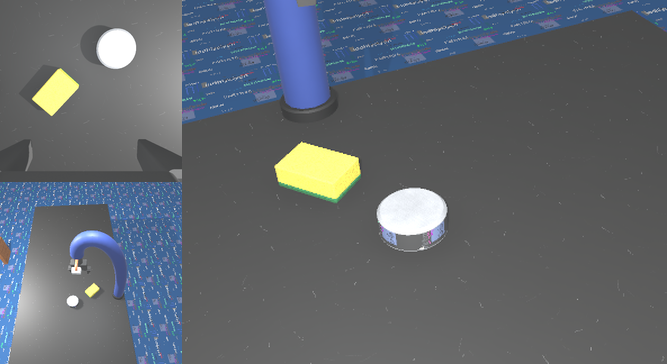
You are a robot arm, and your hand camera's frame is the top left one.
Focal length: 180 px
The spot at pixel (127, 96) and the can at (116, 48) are 4.9 inches apart.
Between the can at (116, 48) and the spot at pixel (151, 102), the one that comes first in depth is the can at (116, 48).
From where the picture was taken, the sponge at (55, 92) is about 16.4 inches away.
